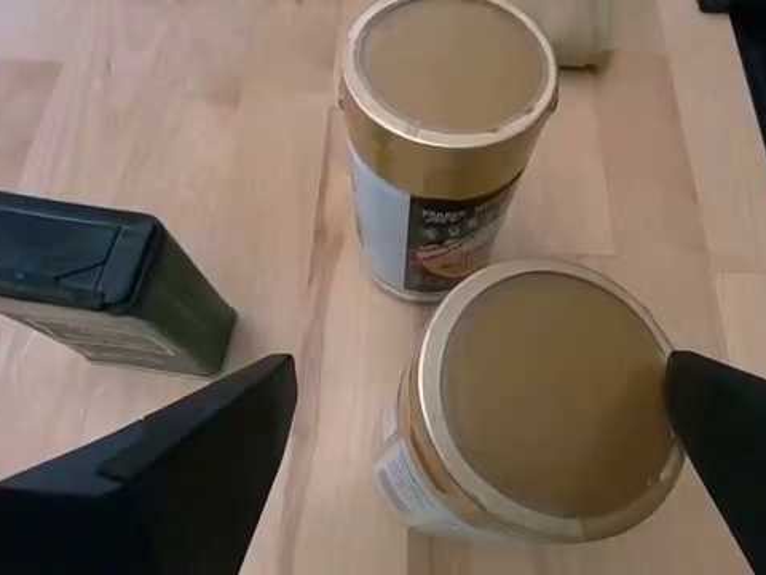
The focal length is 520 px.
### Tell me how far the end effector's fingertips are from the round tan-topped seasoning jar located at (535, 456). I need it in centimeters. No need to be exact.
2 cm

